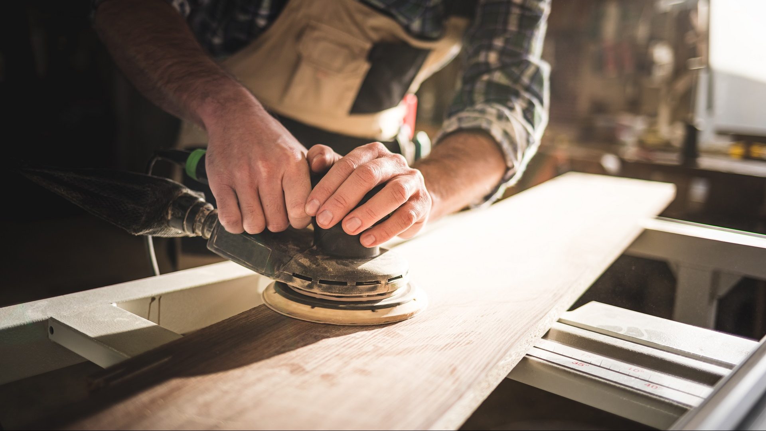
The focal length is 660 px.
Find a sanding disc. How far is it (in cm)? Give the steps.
Location: (345, 309)
Edge pixels: (266, 304), (423, 309)
Size in pixels = √((423 - 266)² + (309 - 304)²) = 157 px
True size ≈ 13.3 cm
Distance = focal length × true size / size in pixels = 660 × 13.3 / 157 = 55.9 cm
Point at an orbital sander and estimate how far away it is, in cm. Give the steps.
Location: (278, 257)
Edge pixels: (27, 168), (422, 309)
Size in pixels = √((422 - 27)² + (309 - 168)²) = 419 px
True size ≈ 36.5 cm
Distance = focal length × true size / size in pixels = 660 × 36.5 / 419 = 57.5 cm
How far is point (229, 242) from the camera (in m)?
0.585
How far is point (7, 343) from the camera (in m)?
0.547
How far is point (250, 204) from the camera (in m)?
0.548
